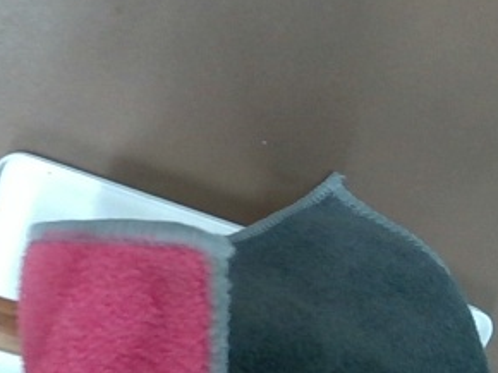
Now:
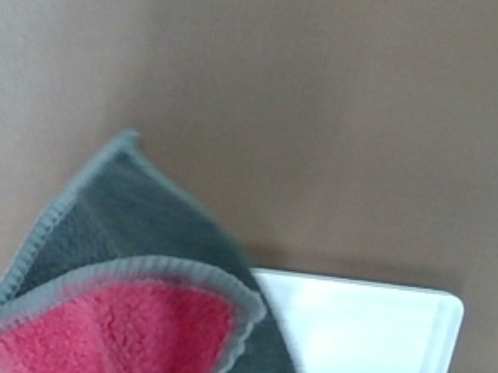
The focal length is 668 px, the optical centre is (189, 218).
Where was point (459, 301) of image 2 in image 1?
[488, 320]
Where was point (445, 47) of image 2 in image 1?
out of view
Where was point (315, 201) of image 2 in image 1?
[345, 167]
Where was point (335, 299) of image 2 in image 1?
hidden
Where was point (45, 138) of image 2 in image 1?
[38, 20]
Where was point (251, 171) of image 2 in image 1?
[278, 113]
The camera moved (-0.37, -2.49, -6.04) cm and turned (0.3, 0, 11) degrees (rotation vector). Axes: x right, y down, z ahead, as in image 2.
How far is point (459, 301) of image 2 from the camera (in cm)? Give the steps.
Match in image 1: (488, 320)
Lens distortion: small
With the camera's turn undone = (488, 320) rotated by (-0.3, 0, -11) degrees = (502, 265)
Parallax in x = 502 − 459 = 43 px
Pixels from centre = 502 − 189 = 313 px
Depth = (focal length × move right − pixels from centre × move ahead) / parallax = (668 × (-0.37) − 313 × (-6.04)) / 43 = (-247.16 − (-1890.52)) / 43 = 1643.36 / 43 = 38.2 cm
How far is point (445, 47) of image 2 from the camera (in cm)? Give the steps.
Match in image 1: out of view, so can't triangulate
Depth ≈ 34.6 cm
